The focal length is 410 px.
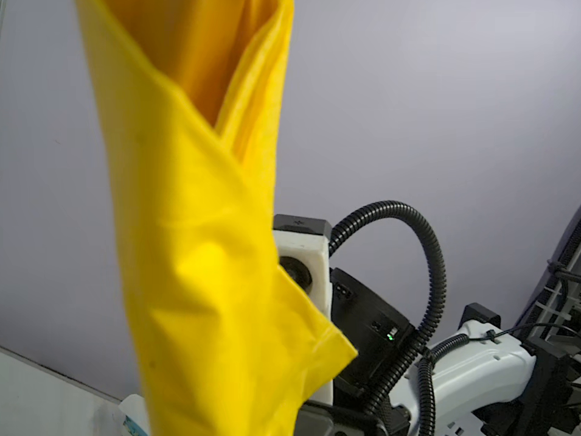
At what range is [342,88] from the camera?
67.4 centimetres

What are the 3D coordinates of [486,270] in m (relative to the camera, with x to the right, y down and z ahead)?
(0.306, 0.082, 0.735)

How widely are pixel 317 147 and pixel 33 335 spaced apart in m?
0.645

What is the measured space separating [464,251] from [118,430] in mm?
637

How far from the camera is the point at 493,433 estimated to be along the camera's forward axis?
420 mm

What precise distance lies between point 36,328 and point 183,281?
0.859m

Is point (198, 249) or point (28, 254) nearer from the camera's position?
point (198, 249)

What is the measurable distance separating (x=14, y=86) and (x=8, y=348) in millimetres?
486

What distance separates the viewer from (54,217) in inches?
27.35

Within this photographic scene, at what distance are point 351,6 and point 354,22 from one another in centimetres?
2.1

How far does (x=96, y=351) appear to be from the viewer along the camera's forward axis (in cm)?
74.4

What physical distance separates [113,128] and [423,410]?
343 millimetres

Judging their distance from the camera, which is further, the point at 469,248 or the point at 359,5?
the point at 469,248

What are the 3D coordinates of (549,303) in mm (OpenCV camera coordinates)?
(392, 127, 725)

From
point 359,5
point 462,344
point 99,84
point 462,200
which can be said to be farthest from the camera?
point 462,200

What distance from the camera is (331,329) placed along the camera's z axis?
125 millimetres

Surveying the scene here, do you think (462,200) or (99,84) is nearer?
(99,84)

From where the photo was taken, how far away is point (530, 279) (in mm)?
739

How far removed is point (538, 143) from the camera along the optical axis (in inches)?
27.57

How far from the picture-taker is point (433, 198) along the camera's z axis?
27.95 inches

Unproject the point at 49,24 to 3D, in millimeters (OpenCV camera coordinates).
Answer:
(-405, -304, 636)

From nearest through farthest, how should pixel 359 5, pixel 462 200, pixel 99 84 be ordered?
pixel 99 84 → pixel 359 5 → pixel 462 200

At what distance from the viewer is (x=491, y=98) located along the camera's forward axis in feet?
2.251
